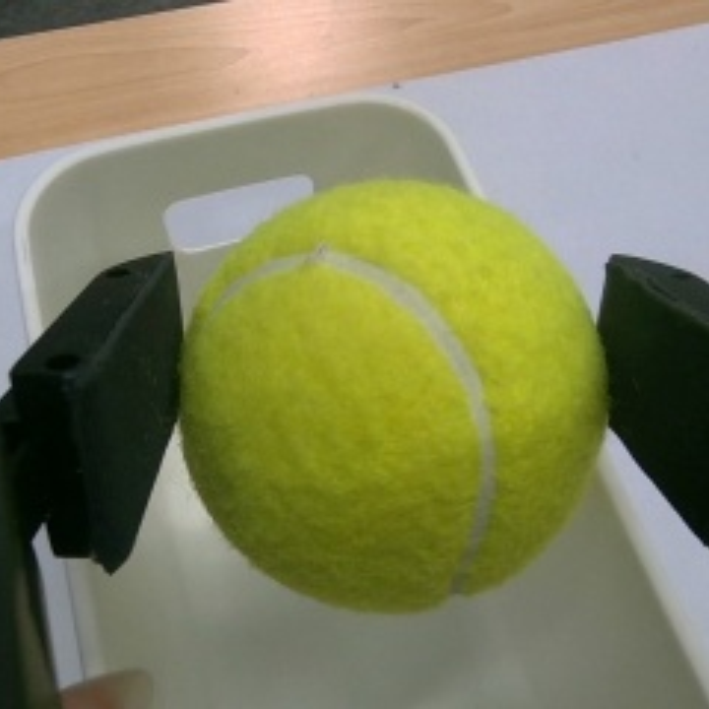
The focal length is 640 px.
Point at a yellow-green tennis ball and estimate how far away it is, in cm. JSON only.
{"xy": [394, 361], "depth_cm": 8.3}
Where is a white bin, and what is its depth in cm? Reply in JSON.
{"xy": [255, 660], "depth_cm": 18.7}
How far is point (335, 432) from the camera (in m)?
0.084
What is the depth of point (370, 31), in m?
0.331
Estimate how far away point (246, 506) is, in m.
0.094
